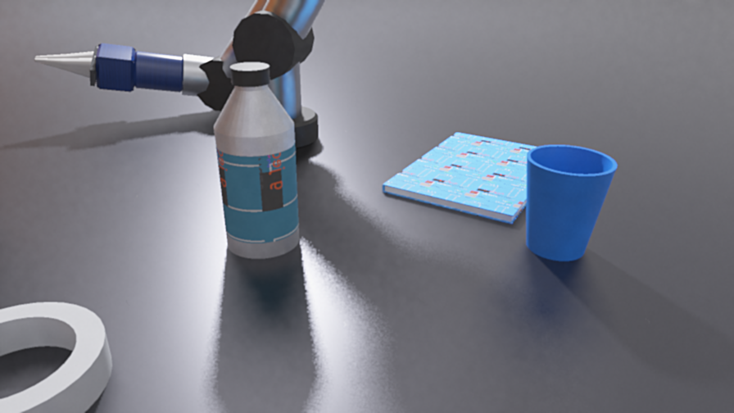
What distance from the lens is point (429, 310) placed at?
411 mm

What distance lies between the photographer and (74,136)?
0.76 m

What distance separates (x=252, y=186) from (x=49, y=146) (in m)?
0.43

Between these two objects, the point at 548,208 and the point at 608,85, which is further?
the point at 608,85

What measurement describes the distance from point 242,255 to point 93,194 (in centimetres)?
22.2

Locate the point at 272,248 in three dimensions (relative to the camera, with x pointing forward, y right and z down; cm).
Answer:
(47.4, -8.1, 3.6)

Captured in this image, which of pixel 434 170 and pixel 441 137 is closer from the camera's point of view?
pixel 434 170

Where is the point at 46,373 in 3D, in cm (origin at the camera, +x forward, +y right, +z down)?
(34.8, -20.1, 10.5)

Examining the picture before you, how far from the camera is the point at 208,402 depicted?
0.33m

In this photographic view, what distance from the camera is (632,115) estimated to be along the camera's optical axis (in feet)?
2.88

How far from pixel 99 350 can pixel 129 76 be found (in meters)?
0.57

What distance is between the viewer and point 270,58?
66.8 cm

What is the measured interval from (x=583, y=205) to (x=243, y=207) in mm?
276

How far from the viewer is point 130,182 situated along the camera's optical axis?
61.9cm

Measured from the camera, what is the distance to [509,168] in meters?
0.65

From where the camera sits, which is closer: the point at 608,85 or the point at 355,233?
the point at 355,233

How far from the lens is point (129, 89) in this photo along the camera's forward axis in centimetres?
81.3
